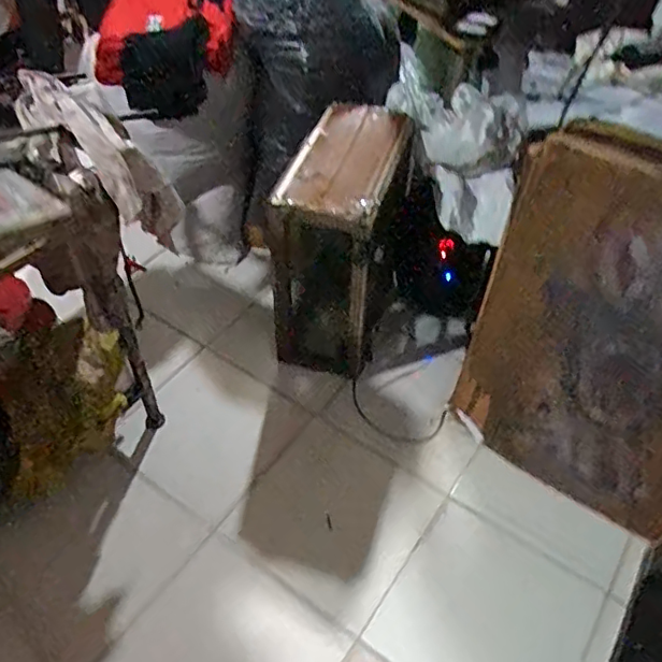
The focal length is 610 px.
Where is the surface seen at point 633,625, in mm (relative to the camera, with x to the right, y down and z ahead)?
(596, 581, 1209)

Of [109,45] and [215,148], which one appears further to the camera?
[215,148]

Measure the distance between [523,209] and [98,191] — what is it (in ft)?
2.80

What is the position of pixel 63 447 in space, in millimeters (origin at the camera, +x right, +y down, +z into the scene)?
(-590, 258, 1356)

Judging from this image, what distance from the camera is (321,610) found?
4.412ft

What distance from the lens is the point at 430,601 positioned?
1.37m

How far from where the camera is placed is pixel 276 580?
54.98 inches

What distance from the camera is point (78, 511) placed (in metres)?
1.42

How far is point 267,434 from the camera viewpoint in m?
1.68

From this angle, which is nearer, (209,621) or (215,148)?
(209,621)

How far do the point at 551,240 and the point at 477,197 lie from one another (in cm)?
40.5

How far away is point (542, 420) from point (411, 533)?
41.9 centimetres

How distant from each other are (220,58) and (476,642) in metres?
1.63

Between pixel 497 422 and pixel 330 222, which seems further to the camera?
pixel 497 422

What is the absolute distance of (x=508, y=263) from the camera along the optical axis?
138.3 centimetres

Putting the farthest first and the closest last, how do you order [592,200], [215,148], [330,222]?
[215,148] > [330,222] > [592,200]

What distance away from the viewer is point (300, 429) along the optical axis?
170.2cm

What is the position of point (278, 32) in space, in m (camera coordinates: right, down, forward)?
(-0.141, -0.809, 1.665)

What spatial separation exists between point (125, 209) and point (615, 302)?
1002mm

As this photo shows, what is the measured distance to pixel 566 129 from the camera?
119.5cm

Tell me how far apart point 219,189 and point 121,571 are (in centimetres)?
115.0

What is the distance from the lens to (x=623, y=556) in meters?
1.42

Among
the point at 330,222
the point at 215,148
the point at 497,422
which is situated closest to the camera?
the point at 330,222
